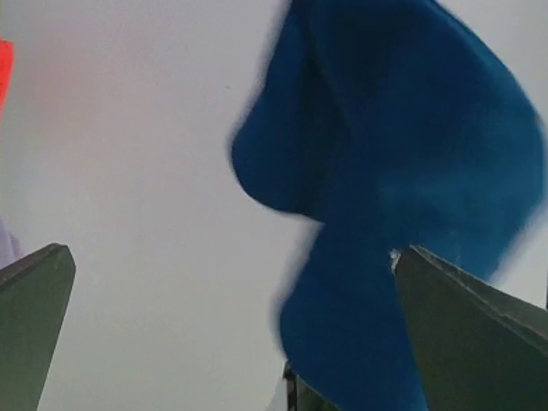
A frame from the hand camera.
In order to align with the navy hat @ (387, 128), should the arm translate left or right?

From what I can see, right.

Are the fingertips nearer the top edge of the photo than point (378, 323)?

Yes.

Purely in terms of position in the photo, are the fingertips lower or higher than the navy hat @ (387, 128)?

In the photo, the fingertips appear lower than the navy hat @ (387, 128).

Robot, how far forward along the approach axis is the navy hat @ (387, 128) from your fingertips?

The navy hat @ (387, 128): 5.9 cm.

